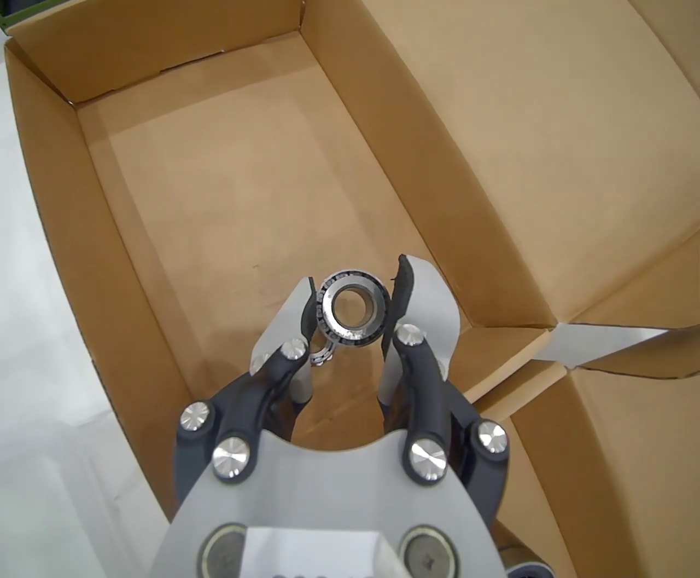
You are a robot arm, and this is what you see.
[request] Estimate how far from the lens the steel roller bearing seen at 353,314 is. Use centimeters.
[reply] 18.6 centimeters or so.
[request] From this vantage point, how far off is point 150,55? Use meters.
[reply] Its depth is about 0.186 meters.
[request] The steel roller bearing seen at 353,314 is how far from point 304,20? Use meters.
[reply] 0.252 meters or so.
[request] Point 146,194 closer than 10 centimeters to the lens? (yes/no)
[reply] No
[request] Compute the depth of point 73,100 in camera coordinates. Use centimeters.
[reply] It's 18.4 centimeters away.
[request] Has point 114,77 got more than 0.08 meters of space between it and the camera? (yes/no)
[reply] Yes
